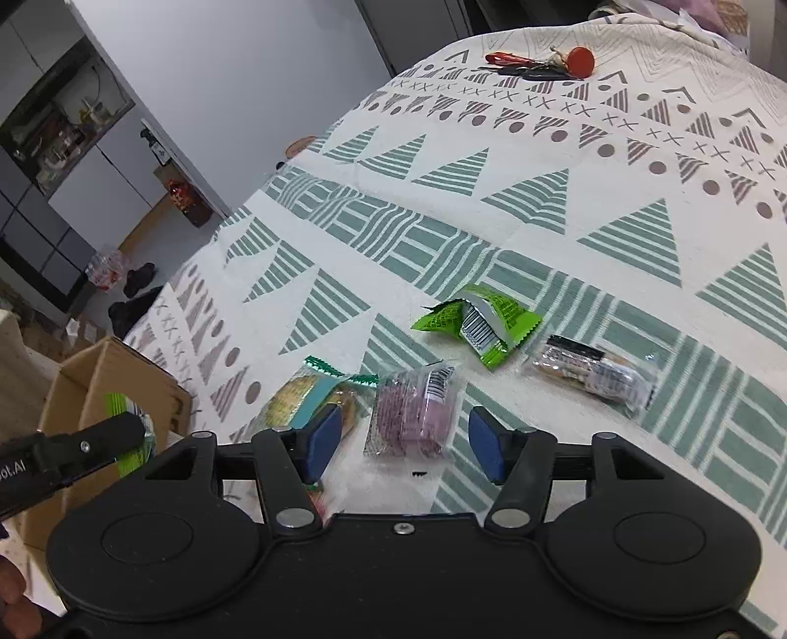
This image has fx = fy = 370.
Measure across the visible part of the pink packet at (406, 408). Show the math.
True size ≈ 4.4 cm
Endpoints: (374, 402), (455, 419)
Size in pixels = √((455 - 374)² + (419 - 402)²) = 83 px
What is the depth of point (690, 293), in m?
0.159
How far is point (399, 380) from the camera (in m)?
0.193
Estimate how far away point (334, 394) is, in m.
0.205
